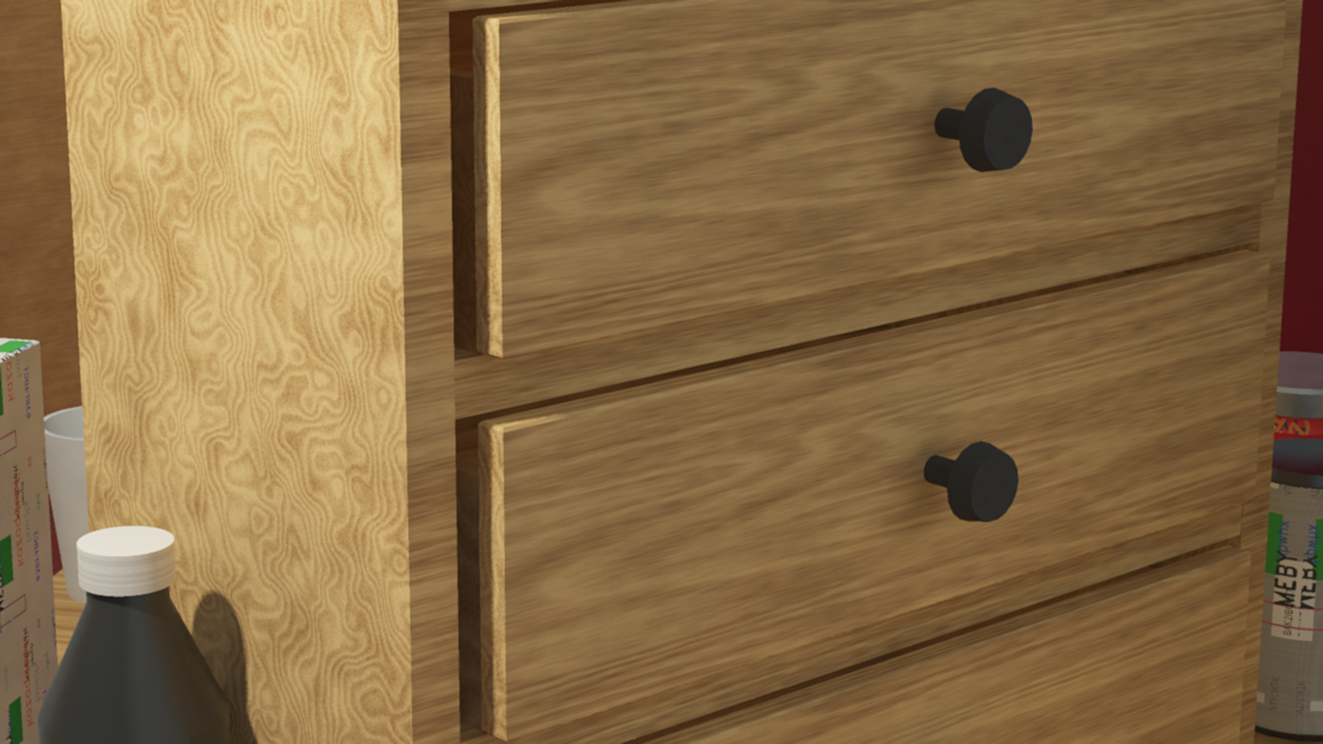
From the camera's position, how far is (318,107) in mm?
782

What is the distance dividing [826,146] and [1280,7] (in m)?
0.240

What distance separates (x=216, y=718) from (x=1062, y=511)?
1.043 ft

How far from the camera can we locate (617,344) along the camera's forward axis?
825 mm

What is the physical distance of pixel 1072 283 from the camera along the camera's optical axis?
109.1 cm

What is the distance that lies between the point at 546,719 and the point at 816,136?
202mm

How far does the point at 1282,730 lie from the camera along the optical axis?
3.844ft

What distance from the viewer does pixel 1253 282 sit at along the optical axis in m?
1.023

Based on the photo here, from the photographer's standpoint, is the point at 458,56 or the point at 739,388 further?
the point at 458,56

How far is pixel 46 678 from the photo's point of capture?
1.041 metres

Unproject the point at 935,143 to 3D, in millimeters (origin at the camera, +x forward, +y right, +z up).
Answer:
(887, 91, 76)

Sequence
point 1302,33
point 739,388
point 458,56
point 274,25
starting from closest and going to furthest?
1. point 274,25
2. point 739,388
3. point 458,56
4. point 1302,33

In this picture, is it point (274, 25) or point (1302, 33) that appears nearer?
point (274, 25)

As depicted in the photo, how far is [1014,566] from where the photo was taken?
959mm

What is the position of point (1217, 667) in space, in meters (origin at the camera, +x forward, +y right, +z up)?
(1.058, 0.220, -0.117)

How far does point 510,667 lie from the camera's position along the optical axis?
2.643 feet

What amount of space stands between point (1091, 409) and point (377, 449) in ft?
0.990

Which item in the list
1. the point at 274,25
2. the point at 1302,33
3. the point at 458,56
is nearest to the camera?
the point at 274,25

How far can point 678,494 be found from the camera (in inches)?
33.02

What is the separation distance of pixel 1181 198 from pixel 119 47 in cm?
38.7

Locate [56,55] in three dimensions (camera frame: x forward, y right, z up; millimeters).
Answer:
(4380, -991, 519)

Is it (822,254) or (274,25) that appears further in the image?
(822,254)

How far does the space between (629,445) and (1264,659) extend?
1.493ft
